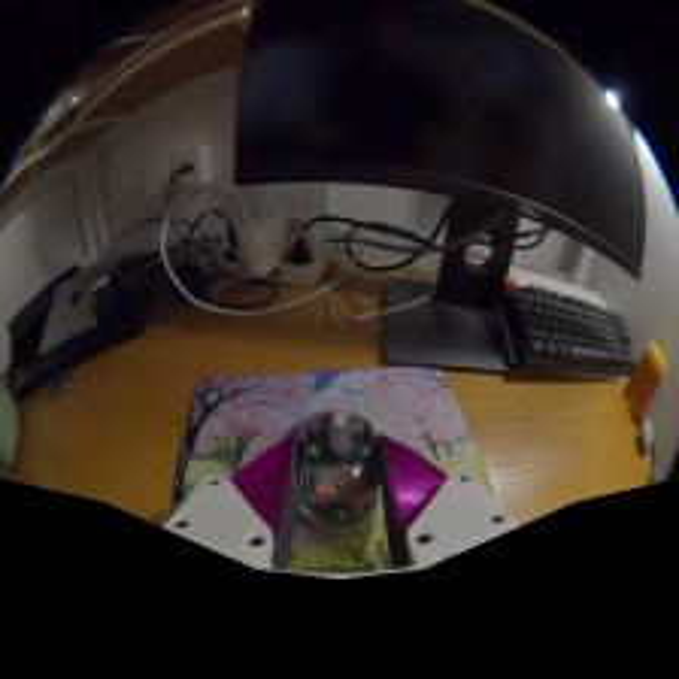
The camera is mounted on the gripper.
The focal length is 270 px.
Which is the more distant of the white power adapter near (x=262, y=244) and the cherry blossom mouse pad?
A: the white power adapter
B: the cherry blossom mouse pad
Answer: A
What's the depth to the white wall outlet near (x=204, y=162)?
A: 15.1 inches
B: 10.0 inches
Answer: A
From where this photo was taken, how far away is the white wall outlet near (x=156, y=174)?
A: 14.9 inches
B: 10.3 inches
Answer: A
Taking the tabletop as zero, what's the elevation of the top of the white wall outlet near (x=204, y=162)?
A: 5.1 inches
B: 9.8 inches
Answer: B
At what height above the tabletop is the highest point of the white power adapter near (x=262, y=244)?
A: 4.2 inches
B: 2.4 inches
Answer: A
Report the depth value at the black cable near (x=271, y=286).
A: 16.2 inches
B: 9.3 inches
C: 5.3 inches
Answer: A
